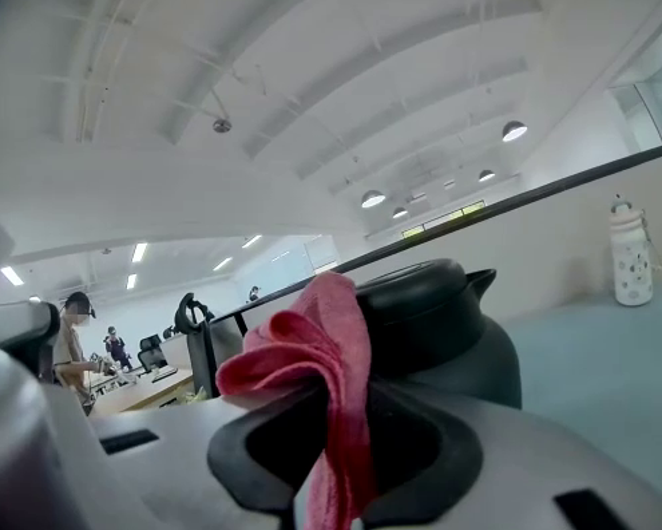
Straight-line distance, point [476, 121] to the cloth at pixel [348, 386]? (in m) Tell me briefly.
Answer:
I'd say 5.84 m.
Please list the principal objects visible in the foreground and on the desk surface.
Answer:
Pink cloth, black gripper, dark kettle, white bottle
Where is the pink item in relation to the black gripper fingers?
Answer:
Held between them
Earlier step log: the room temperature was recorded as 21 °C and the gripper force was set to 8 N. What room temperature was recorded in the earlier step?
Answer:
21 °C
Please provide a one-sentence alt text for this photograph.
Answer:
A robotic gripper holds a pink cloth in front of a dark kettle in a bright, white office.
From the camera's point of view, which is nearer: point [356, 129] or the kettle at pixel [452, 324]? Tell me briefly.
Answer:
I'd say the kettle at pixel [452, 324].
